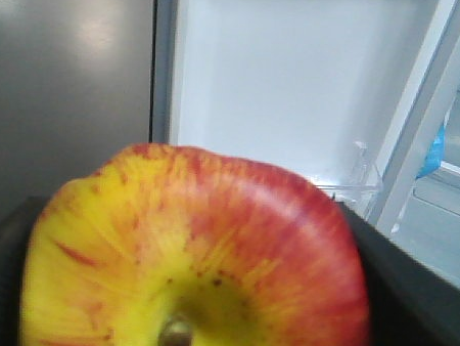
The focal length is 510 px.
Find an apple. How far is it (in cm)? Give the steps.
Pixel: (199, 260)
Edge pixels: (27, 257), (358, 257)
Size in pixels = 358 - 27 = 331 px
Real size ~ 5.7 cm
Distance from the camera = focal length * real size / size in pixels = 510 * 5.7 / 331 = 8.8 cm
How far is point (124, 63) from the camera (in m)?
2.317
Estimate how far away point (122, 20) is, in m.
2.721
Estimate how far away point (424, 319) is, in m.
0.071
